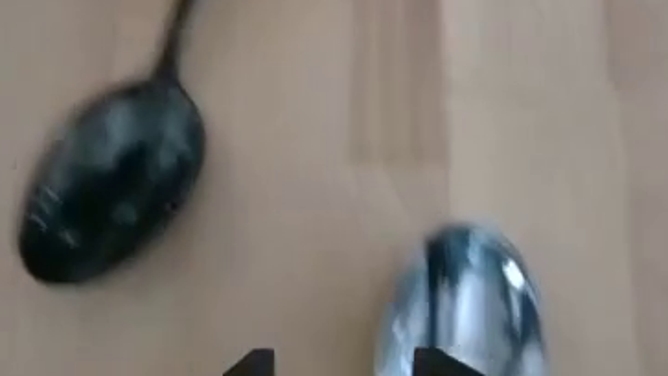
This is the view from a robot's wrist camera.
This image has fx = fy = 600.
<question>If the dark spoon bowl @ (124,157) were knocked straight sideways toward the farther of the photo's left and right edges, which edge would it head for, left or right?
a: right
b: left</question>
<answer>a</answer>
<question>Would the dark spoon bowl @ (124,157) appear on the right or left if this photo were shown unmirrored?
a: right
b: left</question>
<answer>b</answer>
